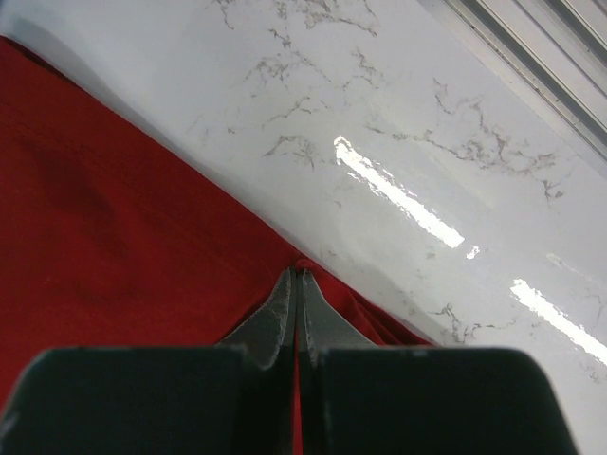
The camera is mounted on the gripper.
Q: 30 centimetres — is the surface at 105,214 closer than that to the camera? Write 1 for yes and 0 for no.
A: 1
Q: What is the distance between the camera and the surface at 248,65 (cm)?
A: Estimated at 14.0 centimetres.
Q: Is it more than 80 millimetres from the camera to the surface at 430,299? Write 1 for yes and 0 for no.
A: 1
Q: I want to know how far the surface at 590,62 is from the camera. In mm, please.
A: Its depth is about 150 millimetres.
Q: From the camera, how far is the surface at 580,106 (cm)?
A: The depth is 15.5 centimetres.
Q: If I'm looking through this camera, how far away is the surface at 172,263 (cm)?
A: Approximately 15.3 centimetres.
